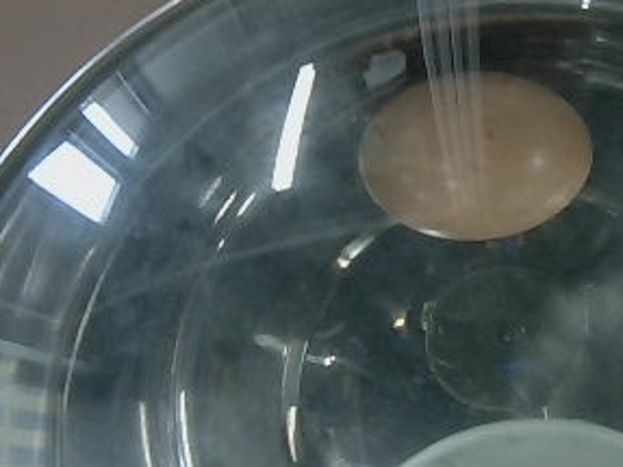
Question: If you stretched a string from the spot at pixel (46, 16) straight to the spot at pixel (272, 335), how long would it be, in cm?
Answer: 13.0

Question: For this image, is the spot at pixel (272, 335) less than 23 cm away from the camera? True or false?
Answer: False.

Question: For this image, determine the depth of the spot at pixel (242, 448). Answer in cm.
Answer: 29.3

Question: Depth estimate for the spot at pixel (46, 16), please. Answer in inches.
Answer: 13.2

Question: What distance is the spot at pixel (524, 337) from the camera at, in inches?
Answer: 11.6

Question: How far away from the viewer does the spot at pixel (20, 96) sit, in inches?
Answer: 13.4

